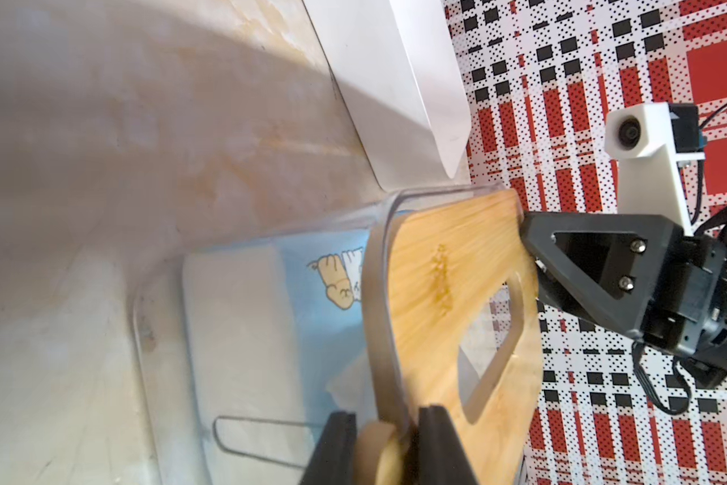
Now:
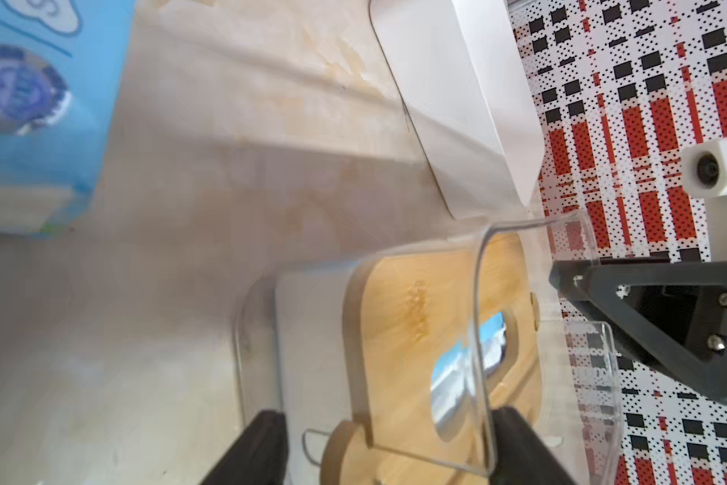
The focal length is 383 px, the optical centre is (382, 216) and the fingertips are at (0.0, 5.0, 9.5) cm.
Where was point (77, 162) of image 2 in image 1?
out of view
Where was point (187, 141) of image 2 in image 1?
[65, 91]
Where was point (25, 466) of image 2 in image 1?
out of view
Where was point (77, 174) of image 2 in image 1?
out of view
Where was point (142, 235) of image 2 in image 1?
[5, 199]
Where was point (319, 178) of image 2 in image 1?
[235, 142]
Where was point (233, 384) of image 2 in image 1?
[132, 367]
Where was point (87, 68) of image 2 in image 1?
out of view
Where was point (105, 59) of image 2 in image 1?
out of view
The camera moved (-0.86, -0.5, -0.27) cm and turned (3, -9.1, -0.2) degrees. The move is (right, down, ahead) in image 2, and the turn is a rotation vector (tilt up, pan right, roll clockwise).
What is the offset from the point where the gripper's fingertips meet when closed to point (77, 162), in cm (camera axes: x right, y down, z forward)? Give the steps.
In image 1: out of view, so can't triangulate
Estimated depth ≈ 7.7 cm
Right of the camera = (x - centre x) · depth / focal length = (77 - 382) · 7.7 / 383 = -6.1 cm
Down from the camera = (y - centre y) · depth / focal length = (162 - 216) · 7.7 / 383 = -1.1 cm
From the fingertips = (right, down, depth) - fingertips = (-6.1, -1.1, 7.7) - (0.0, 5.0, 9.5) = (-6.1, -6.1, -1.8) cm
Would closing now pinch that exact spot? no
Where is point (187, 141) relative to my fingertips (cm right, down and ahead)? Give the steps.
In image 1: (65, 91)
Lens distortion: small
Without the rotation = (65, 91) rotated by (-3, 9.1, 0.2) degrees = (160, 124)
Shift in x = 160 - 187 = -27 px
Pixels from centre = 160 - 382 = -222 px
Depth = (focal length · move right - pixels from centre · move ahead) / shift = (383 · (-0.86) - (-222) · (-0.27)) / (-27) = (-329.38 - 59.94) / (-27) = -389.32 / (-27) = 14.4 cm
Right of the camera ≈ -7.3 cm
Down from the camera ≈ -2.6 cm
From the fingertips = (right, down, depth) - fingertips = (-7.3, -2.6, 14.4) - (0.0, 5.0, 9.5) = (-7.3, -7.6, 4.9) cm
Would closing now pinch that exact spot? no
